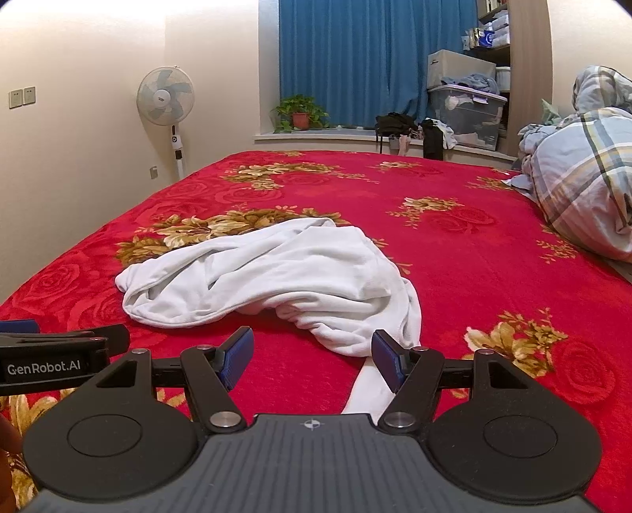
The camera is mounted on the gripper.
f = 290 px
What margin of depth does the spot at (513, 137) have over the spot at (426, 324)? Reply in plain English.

The spot at (513, 137) is 1.33 metres farther back.

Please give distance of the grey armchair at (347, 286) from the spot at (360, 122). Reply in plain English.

There isn't a grey armchair in this view.

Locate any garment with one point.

(367, 391)

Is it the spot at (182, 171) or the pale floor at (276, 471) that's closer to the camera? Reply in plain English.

I can't spot any pale floor.

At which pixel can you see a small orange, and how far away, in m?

This image doesn't seem to have a small orange in it.

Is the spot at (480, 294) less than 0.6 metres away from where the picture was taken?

Yes.

